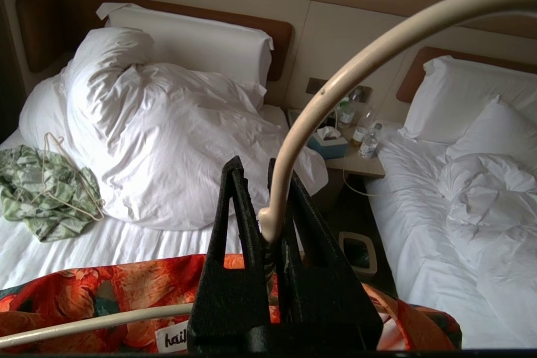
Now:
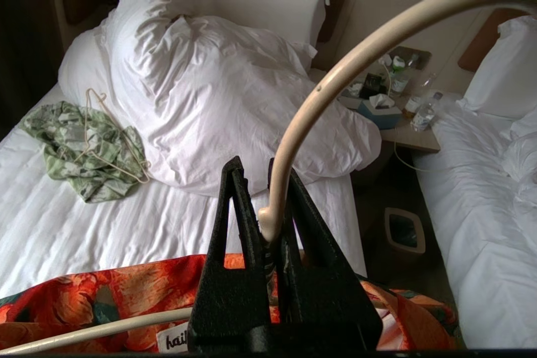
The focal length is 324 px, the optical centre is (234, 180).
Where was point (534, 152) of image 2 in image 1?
[460, 174]
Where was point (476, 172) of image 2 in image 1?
[415, 194]
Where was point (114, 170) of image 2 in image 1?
[70, 209]
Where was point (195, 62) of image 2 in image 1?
[144, 107]
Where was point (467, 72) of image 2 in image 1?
[404, 104]
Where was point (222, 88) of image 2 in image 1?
[169, 129]
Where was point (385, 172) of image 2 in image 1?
[342, 197]
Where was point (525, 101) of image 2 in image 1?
[455, 128]
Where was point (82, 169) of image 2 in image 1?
[38, 209]
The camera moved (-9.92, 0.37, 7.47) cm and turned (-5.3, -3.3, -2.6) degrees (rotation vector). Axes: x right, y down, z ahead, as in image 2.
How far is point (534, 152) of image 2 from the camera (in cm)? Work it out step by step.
Same point in image 1: (460, 174)
Lens distortion: small
Corrected for the turn = (460, 174) rotated by (5.3, 3.3, 2.6) degrees = (491, 154)
Disparity in x = 491 − 534 = -43 px
Pixels from centre = 491 − 234 = 257 px
Depth = (focal length × move right − pixels from centre × move ahead) / disparity = (324 × (-9.92) − 257 × 7.47) / (-43) = (-3214.08 − 1919.79) / (-43) = -5133.87 / (-43) = 119.4 cm
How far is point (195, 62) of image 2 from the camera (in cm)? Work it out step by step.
Same point in image 1: (144, 107)
Lens distortion: small
Corrected for the turn = (144, 107) rotated by (5.3, 3.3, 2.6) degrees = (166, 72)
Disparity in x = 166 − 195 = -29 px
Pixels from centre = 166 − 234 = -68 px
Depth = (focal length × move right − pixels from centre × move ahead) / disparity = (324 × (-9.92) − (-68) × 7.47) / (-29) = (-3214.08 − (-507.96)) / (-29) = -2706.12 / (-29) = 93.3 cm
